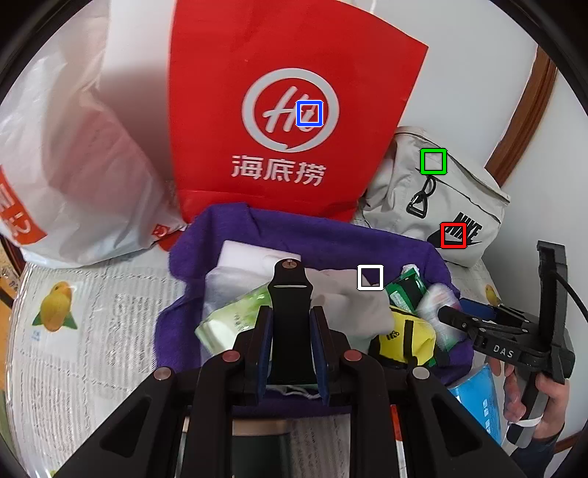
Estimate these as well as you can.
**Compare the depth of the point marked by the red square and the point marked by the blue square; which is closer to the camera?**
Closer: the point marked by the blue square

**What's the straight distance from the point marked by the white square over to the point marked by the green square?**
I'd say 19.4 cm.

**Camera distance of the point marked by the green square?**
Roughly 25.6 cm.

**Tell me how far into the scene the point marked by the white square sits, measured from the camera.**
28.1 cm from the camera.

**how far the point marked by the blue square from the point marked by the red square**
The distance is about 29.5 cm.

